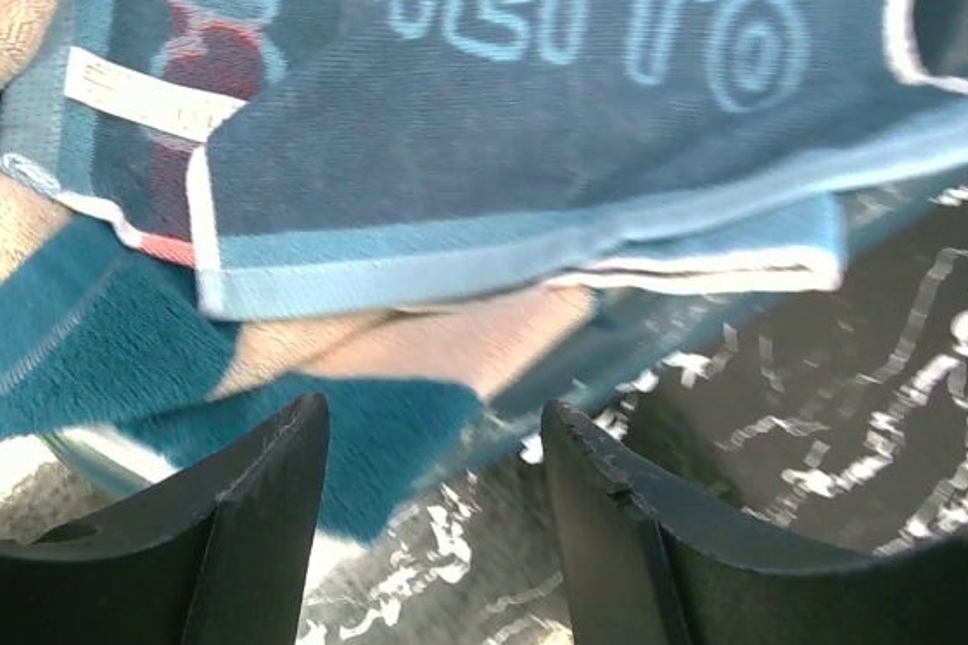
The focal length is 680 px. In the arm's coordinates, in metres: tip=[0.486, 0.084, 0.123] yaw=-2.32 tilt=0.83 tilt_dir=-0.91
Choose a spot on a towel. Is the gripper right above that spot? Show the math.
Towel: pixel (427, 163)
Spot straight below the gripper: (418, 405)
Offset right in the image: about 0.007 m
Offset up in the image: about 0.069 m
Image right, in the arm's axes = (cos(yaw), sin(yaw)) = (cos(-2.32), sin(-2.32)) = (-0.681, -0.732)
Image up, in the arm's axes = (-sin(yaw), cos(yaw)) = (0.732, -0.681)
Move = offset right * image right + offset up * image up = 0.007 * (-0.681, -0.732) + 0.069 * (0.732, -0.681) = (0.046, -0.052) m
Goal = tip + move = (0.486, 0.084) + (0.046, -0.052) = (0.532, 0.032) m
Distance to move = sqrt(0.046^2 + (-0.052)^2) = 0.069 m
Lined up (within 0.02 m)? 0.069 >= 0.02, so no
